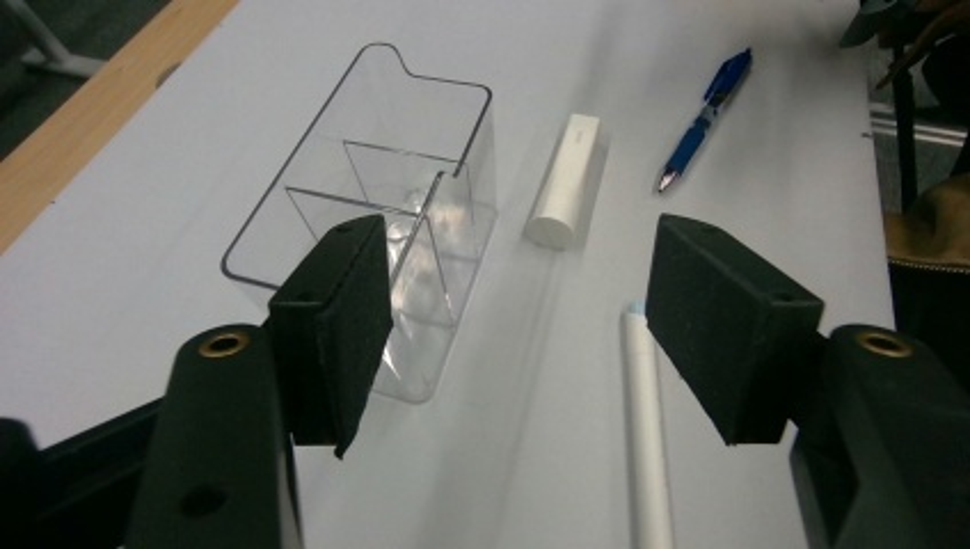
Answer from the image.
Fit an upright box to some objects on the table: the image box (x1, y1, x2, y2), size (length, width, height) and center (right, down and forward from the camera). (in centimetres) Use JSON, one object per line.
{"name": "white eraser", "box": [524, 114, 599, 249], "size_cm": [8.8, 2.6, 2.5], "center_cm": [5.0, -5.4, 29.2]}
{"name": "clear plastic organizer", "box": [222, 43, 496, 403], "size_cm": [13.2, 6.9, 10.1], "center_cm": [-4.0, -2.1, 23.6]}

